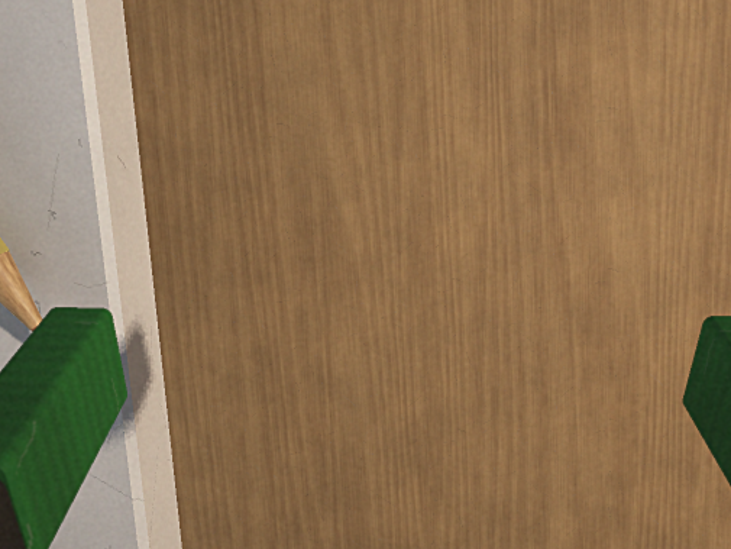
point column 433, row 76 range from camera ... 30.4 in.
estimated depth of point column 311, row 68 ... 30.3 in.
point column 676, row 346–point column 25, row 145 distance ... 32.7 in.
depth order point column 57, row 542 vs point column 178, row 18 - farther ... Point column 178, row 18.
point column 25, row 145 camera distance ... 6.1 in.
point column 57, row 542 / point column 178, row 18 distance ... 27.1 in.
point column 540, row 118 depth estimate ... 30.9 in.
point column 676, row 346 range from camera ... 33.1 in.
